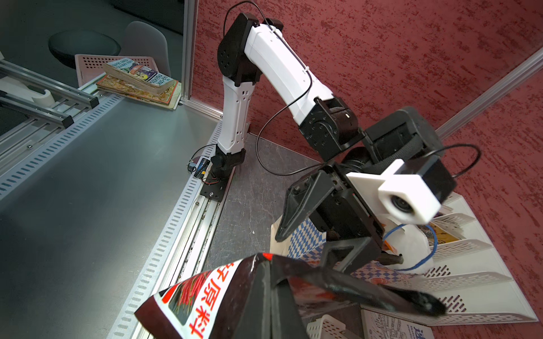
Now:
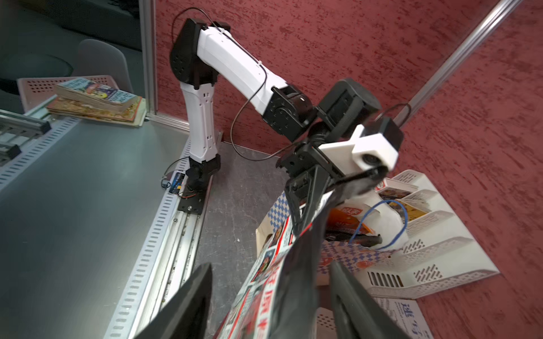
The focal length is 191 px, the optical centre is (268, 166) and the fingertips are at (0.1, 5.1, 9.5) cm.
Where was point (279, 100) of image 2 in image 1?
[320, 113]
